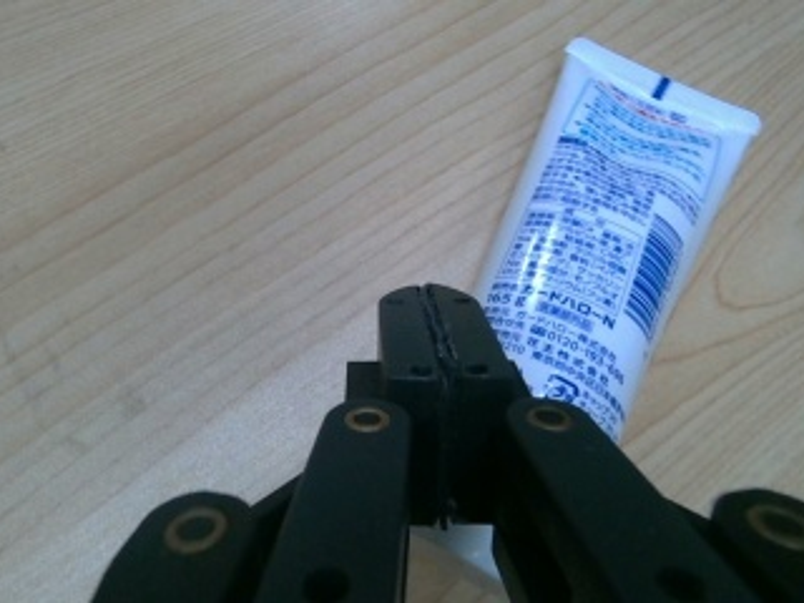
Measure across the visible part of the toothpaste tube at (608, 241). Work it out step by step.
True size ≈ 4.9 cm
Opposite edges: (514, 199), (686, 277)
Apparent size = √((686 − 514)² + (277 − 199)²) = 189 px
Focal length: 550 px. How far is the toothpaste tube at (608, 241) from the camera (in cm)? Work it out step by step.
Distance = focal length × true size / apparent size = 550 × 4.9 / 189 = 14.3 cm
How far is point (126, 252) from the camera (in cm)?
15.1
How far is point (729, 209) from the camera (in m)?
0.160
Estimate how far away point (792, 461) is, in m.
0.135
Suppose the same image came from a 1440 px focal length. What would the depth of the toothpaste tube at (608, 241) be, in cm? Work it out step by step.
Distance = focal length × true size / apparent size = 1440 × 4.9 / 189 = 37.3 cm
